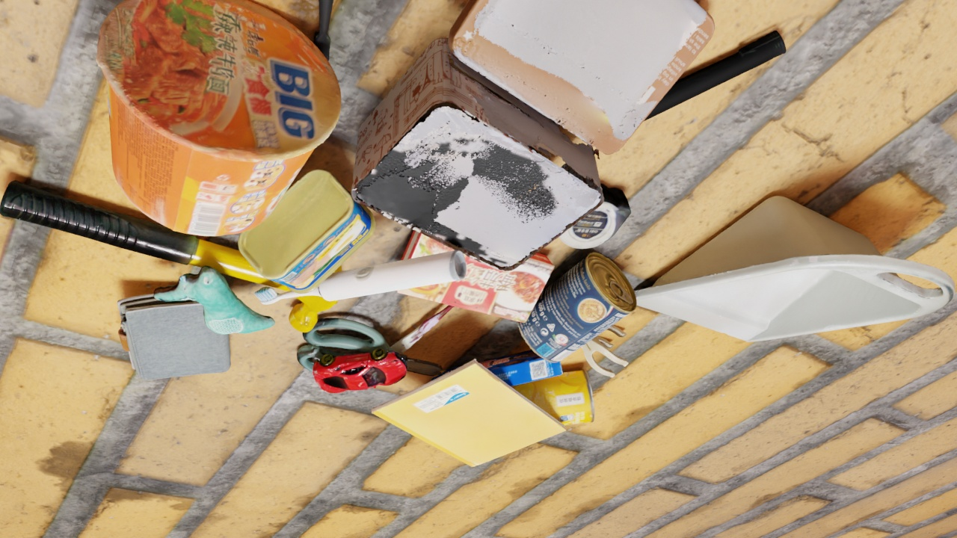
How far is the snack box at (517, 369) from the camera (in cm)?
82.1
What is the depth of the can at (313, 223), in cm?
58.2
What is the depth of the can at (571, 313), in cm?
74.4
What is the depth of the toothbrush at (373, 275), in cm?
62.7
